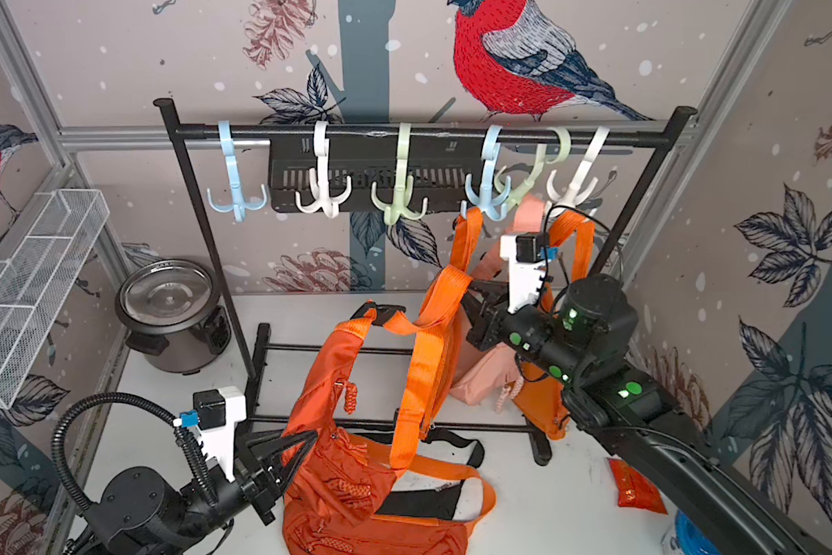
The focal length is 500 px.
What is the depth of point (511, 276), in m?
0.586
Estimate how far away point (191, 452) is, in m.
0.488
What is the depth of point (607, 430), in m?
0.513
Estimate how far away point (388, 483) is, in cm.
71.2
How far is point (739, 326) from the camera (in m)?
0.830
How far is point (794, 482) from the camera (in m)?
0.738
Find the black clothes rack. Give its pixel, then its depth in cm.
(622, 125), 93.6 cm
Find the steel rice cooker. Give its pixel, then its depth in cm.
(172, 313), 98.4 cm
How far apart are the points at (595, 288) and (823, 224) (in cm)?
42.4
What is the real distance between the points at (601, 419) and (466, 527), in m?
0.415
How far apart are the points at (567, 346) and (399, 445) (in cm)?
29.7
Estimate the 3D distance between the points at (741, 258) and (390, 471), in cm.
67.6
